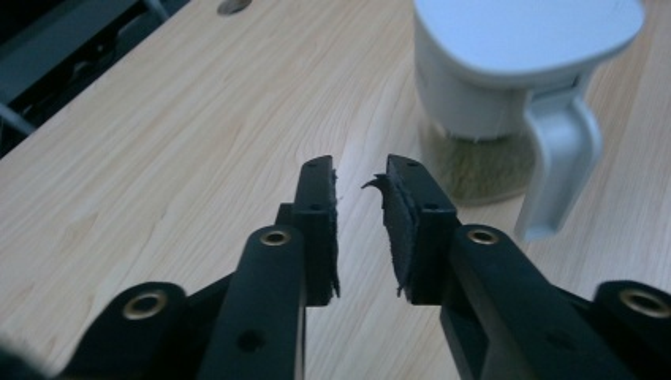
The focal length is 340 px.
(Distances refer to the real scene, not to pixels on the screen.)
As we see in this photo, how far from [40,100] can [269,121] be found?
157.5 cm

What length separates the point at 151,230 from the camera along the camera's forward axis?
0.894 ft

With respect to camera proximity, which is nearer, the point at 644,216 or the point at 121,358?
the point at 121,358

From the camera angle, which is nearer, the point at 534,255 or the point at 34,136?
the point at 534,255

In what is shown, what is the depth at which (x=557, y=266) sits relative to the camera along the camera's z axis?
191 millimetres

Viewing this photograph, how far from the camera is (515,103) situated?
0.143 meters

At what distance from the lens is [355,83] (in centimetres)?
31.2

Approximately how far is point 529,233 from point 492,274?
0.131 metres

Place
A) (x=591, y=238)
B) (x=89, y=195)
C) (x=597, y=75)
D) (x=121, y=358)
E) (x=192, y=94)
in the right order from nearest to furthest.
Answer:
(x=121, y=358), (x=591, y=238), (x=597, y=75), (x=89, y=195), (x=192, y=94)

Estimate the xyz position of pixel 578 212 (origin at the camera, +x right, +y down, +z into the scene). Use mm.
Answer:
(145, 14, 204)

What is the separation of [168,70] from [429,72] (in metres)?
0.345

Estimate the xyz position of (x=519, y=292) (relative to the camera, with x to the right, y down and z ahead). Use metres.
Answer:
(0.033, 0.018, 0.061)

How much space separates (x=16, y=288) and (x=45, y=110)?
4.964ft

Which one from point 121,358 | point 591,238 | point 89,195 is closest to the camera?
point 121,358

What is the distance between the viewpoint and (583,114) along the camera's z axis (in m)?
0.134

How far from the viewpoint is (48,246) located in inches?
11.38

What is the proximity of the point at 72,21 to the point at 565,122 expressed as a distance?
1.688 metres

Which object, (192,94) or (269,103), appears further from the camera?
(192,94)

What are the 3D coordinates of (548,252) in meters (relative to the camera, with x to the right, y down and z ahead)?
(0.122, 0.036, 0.196)

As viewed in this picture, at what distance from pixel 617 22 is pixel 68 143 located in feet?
1.497

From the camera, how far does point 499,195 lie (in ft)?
0.697

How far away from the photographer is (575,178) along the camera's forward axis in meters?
0.147

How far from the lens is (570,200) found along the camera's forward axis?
0.155 meters
